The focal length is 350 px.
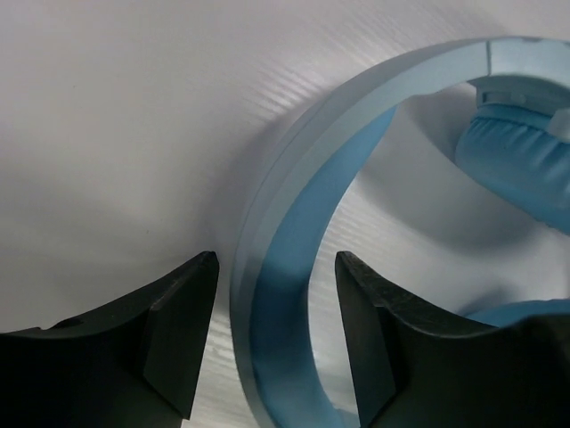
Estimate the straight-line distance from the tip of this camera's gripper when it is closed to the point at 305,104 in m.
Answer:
0.067

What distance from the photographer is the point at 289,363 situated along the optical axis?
125 mm

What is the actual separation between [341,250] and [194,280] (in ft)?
0.248

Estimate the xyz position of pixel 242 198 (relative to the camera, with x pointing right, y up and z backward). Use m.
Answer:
(-0.019, 0.009, -0.149)

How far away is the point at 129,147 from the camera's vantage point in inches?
5.26

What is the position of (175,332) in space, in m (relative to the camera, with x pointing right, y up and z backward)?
(-0.032, -0.032, -0.097)

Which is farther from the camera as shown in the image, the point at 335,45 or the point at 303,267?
the point at 335,45

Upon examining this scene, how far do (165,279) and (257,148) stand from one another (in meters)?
0.068

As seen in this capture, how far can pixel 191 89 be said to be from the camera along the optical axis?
13.7 centimetres

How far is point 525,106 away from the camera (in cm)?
11.8

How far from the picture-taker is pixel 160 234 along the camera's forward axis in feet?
0.466

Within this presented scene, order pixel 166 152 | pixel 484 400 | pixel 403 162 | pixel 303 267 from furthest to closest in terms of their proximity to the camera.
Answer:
1. pixel 403 162
2. pixel 166 152
3. pixel 303 267
4. pixel 484 400

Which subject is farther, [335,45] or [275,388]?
[335,45]

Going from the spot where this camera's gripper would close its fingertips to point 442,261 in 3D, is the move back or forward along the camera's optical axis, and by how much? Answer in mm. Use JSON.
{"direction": "forward", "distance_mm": 36}

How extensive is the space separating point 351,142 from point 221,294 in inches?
3.56

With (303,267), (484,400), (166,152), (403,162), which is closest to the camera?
(484,400)

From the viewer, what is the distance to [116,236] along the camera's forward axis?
13.7 centimetres

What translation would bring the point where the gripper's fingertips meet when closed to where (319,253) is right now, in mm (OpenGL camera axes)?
(21, 0, -14)

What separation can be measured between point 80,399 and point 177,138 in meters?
0.102

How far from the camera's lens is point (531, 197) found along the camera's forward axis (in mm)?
128

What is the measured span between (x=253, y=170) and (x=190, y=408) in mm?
92

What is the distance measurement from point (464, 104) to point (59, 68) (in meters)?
0.178

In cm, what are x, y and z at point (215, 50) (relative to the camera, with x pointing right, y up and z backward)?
(-2.9, 6.7, -13.7)

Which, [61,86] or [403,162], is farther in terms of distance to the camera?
[403,162]

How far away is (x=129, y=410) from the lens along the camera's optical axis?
7.2cm

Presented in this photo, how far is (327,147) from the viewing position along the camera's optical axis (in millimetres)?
97

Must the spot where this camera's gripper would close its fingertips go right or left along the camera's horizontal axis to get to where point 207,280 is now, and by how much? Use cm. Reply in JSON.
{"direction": "left", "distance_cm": 2.5}
